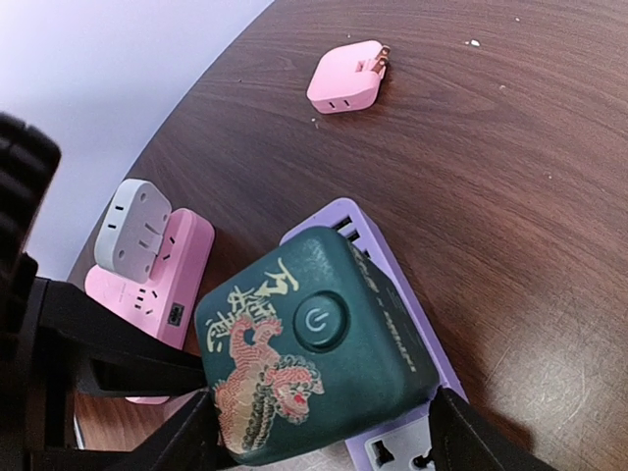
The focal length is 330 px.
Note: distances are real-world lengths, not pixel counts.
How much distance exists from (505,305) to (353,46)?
22.4 cm

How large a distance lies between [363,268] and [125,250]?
0.166m

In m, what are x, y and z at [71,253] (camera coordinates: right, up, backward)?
(-0.397, -0.032, -0.430)

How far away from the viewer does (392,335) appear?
0.245ft

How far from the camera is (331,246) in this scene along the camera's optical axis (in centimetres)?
8.7

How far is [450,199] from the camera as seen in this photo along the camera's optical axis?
17.1cm

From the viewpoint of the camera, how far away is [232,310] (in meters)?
0.093

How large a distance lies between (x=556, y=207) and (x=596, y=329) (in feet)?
0.208

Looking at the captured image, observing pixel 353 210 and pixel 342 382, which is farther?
pixel 353 210

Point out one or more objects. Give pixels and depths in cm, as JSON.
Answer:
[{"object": "loose pink adapter", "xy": [345, 78], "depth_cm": 23.0}, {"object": "pink socket block", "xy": [182, 273], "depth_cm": 22.2}, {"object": "plug", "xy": [314, 363], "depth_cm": 7.5}]

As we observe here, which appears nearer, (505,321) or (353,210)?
(505,321)

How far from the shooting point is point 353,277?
82mm

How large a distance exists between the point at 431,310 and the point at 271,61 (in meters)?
0.312

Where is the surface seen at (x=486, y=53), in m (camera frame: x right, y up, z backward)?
(0.121, 0.130, -0.196)

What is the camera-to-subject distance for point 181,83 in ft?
1.380

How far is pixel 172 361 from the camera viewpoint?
0.339 feet

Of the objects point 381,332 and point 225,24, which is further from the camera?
point 225,24

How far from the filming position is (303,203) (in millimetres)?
222
